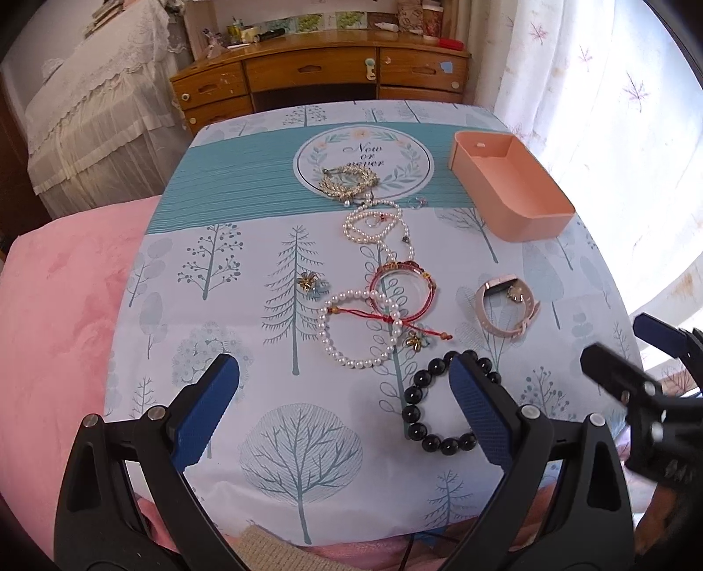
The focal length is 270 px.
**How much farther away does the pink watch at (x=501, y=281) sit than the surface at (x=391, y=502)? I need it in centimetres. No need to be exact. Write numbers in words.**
Seven centimetres.

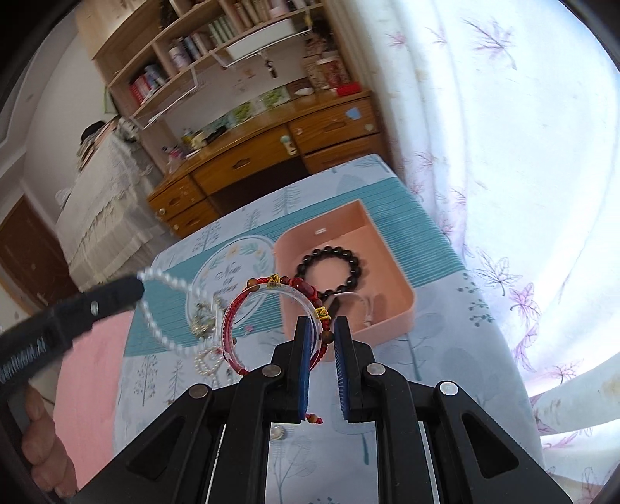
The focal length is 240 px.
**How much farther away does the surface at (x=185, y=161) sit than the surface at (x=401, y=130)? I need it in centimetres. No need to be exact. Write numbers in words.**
Fifty-seven centimetres.

